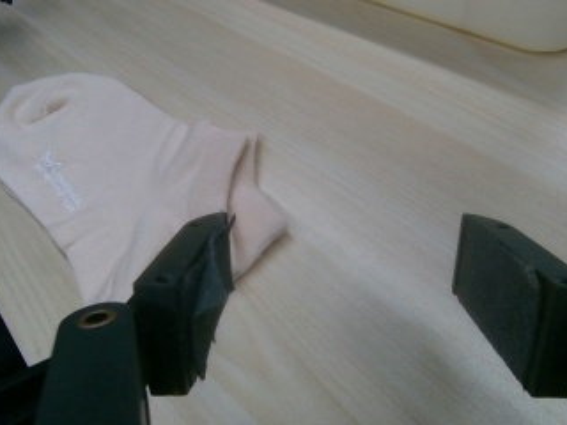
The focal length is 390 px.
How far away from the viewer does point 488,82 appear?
0.593 ft

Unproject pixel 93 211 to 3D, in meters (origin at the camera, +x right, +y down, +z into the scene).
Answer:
(-0.092, 0.000, 0.192)

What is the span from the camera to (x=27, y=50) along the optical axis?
28.6 cm

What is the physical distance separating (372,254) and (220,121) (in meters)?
0.110

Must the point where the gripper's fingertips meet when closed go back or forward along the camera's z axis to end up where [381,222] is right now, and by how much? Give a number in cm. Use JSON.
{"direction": "forward", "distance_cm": 4.4}

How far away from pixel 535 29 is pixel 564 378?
0.558 ft

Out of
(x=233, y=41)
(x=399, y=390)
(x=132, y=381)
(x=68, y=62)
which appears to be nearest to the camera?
(x=132, y=381)

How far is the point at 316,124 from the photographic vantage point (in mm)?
190

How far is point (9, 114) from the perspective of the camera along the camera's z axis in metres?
0.243

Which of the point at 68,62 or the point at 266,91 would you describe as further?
the point at 68,62

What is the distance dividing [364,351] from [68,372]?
99 mm

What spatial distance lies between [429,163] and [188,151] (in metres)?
0.117

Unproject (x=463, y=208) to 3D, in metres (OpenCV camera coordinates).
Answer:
(0.073, -0.002, 0.151)

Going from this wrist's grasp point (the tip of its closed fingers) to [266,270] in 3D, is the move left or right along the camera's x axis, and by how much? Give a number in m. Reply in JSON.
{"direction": "left", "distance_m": 0.022}

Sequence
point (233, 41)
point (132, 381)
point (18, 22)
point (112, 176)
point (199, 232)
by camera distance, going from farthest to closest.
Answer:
point (18, 22) → point (233, 41) → point (112, 176) → point (199, 232) → point (132, 381)

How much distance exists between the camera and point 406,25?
0.214 meters

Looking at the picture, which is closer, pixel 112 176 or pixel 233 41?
pixel 112 176

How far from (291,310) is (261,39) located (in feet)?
0.557

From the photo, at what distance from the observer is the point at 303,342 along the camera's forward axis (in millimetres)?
138

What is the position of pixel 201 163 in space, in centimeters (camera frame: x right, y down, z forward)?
(-4.0, -2.4, 19.2)

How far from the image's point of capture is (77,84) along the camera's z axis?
9.87 inches

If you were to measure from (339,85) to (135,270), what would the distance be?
5.26 inches

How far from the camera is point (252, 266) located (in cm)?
15.8

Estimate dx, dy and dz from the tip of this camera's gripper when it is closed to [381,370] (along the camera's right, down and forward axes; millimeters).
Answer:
(17, 47, 15)

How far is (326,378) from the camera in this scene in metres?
0.130

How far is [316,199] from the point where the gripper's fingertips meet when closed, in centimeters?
5.8

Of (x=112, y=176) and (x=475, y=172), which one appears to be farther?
(x=112, y=176)
